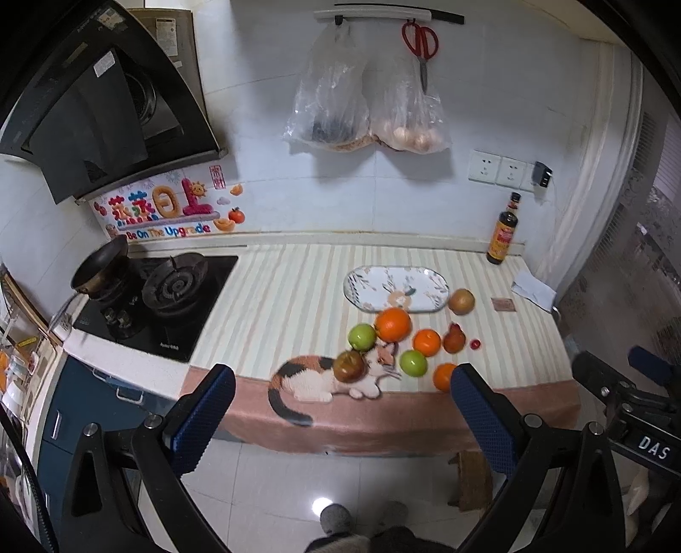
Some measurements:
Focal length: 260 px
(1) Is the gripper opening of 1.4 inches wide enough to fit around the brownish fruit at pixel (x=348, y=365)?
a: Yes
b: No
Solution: b
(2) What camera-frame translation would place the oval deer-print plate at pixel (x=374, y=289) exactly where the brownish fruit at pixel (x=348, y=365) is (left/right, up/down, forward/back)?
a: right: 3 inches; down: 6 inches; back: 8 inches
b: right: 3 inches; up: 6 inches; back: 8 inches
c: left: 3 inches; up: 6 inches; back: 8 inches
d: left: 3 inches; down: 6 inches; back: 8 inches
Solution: d
